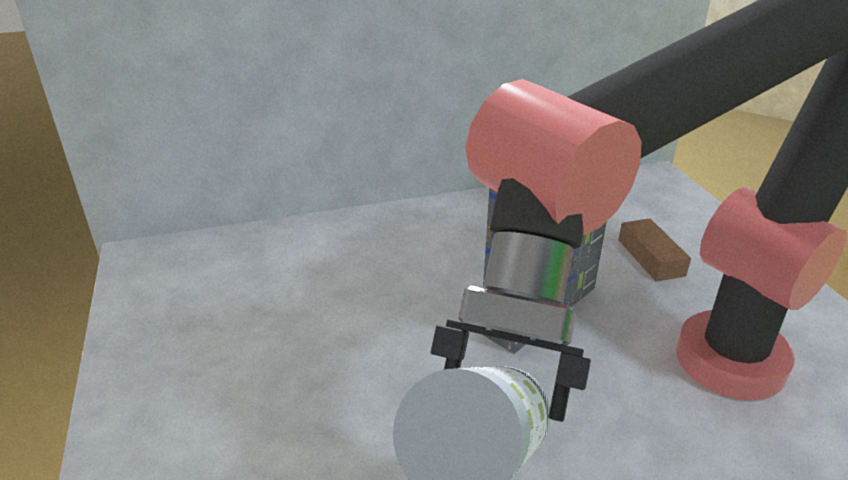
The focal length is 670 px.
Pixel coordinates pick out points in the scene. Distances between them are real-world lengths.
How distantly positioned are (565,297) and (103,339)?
0.593 meters

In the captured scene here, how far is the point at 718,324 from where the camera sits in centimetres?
77.2

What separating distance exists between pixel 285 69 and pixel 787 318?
0.767m

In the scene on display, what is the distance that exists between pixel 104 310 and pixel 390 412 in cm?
42.7

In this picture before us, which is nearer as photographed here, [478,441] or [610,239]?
[478,441]

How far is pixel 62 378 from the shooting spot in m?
1.781

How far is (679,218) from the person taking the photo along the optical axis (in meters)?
1.094

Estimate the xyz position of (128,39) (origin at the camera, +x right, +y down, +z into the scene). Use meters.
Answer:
(-0.389, -0.264, 0.887)

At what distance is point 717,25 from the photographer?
567 millimetres

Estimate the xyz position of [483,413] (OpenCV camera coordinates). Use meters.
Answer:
(0.034, 0.099, 0.385)

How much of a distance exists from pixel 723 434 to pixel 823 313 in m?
0.290

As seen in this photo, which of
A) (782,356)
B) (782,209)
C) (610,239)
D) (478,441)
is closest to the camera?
(478,441)

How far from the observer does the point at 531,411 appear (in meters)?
0.437

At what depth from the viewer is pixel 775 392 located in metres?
0.768

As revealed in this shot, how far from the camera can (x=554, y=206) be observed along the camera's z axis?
50.1 cm

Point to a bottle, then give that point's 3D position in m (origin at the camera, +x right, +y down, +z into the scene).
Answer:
(470, 424), at (0.027, 0.106, 0.386)

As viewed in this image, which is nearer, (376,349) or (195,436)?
(195,436)

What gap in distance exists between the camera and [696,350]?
788mm
